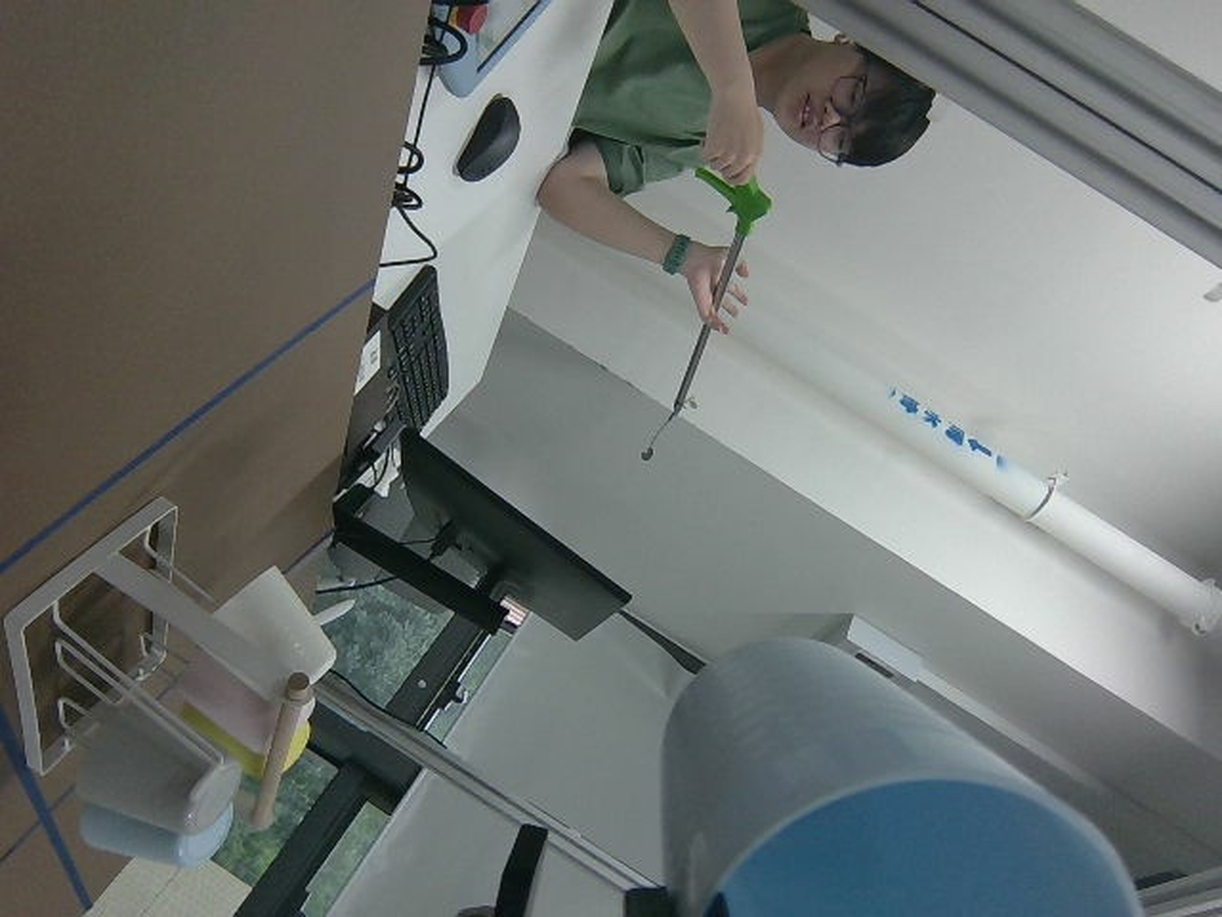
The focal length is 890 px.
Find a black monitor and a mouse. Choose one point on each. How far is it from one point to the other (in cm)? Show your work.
Black monitor: pixel (524, 564), depth ≈ 111.4 cm
Mouse: pixel (499, 128), depth ≈ 104.3 cm
Offset across the image ≈ 52.0 cm
Depth offset = 111.4 - 104.3 = 7.1 cm
Straight-line distance = √(offset across the image² + depth offset²) = √(52.0² + 7.1²) = 52.5 cm
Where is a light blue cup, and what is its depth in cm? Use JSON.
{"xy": [825, 797], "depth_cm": 17.4}
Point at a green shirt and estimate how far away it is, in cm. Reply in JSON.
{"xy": [642, 106], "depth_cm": 138.4}
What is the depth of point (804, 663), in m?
0.228
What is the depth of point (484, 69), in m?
0.884
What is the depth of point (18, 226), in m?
0.380
